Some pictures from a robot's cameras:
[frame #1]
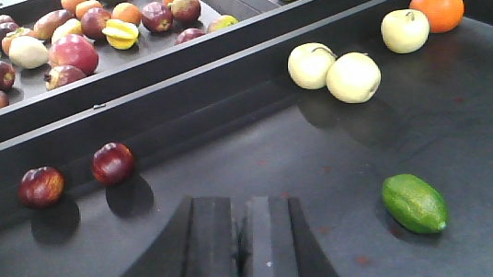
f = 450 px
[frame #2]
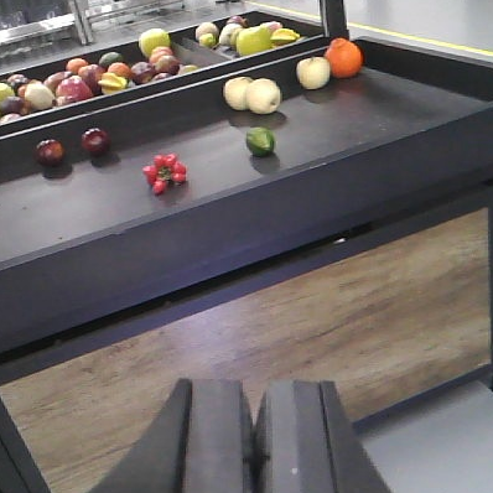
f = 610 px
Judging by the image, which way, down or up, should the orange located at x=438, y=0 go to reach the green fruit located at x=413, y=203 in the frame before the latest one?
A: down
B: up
A
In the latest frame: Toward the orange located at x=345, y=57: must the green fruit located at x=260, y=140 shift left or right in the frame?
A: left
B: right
B
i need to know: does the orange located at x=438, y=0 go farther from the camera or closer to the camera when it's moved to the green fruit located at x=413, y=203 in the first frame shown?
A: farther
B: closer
B
